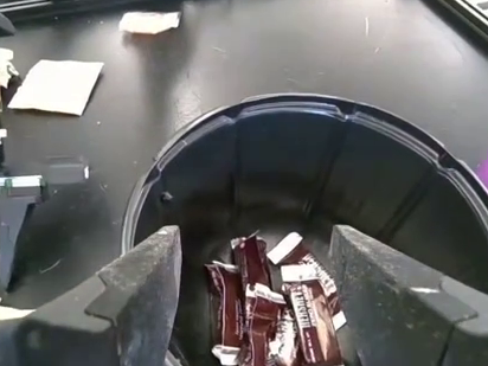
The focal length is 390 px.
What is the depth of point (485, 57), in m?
0.470
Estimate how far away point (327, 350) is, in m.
0.255
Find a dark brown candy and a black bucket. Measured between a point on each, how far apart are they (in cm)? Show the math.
Dark brown candy: at (223, 273), depth ≈ 28.4 cm
Black bucket: at (301, 164), depth ≈ 26.3 cm
Difference across the image ≈ 9.5 cm
Depth difference = 28.4 − 26.3 = 2.1 cm
Straight-line distance = √(difference across the image² + depth difference²) = √(9.5² + 2.1²) = 9.7 cm
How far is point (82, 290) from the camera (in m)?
0.069
